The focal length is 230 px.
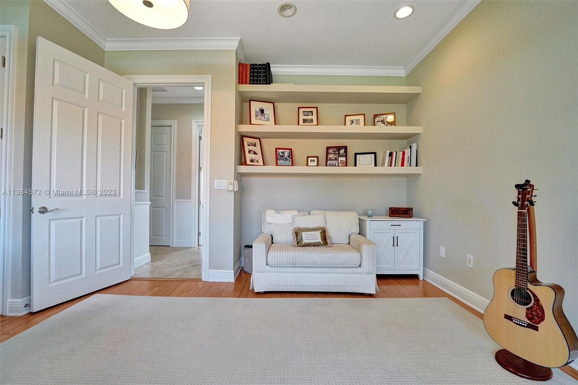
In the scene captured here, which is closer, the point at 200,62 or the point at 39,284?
the point at 39,284

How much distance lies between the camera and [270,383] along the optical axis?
1219 mm

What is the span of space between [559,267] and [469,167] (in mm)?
995

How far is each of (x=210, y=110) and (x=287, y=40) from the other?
46.6 inches

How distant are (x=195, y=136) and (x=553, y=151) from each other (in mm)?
4563

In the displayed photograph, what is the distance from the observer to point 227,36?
8.46 feet

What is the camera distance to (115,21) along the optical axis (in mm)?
2357

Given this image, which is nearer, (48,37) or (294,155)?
(48,37)

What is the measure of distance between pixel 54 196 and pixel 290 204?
2.43 metres

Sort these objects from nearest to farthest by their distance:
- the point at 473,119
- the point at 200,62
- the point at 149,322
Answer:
the point at 149,322 < the point at 473,119 < the point at 200,62

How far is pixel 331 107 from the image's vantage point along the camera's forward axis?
3.29 m

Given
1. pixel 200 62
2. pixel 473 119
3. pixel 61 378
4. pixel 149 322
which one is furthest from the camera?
pixel 200 62

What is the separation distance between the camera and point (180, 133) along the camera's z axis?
437 cm

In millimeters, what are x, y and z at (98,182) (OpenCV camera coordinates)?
(-1906, -100, 2318)

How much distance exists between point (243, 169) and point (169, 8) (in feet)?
5.45

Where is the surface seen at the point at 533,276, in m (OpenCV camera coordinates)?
(1.35, 0.46, 1.27)

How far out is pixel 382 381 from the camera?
1232 millimetres

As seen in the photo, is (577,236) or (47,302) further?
(47,302)

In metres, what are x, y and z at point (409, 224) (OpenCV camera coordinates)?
(1.45, 0.38, 2.78)

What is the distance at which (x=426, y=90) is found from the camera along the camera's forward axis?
9.16 feet

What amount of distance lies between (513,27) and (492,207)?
4.54 ft

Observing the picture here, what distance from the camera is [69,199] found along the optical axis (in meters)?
2.10

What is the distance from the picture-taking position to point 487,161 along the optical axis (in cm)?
197
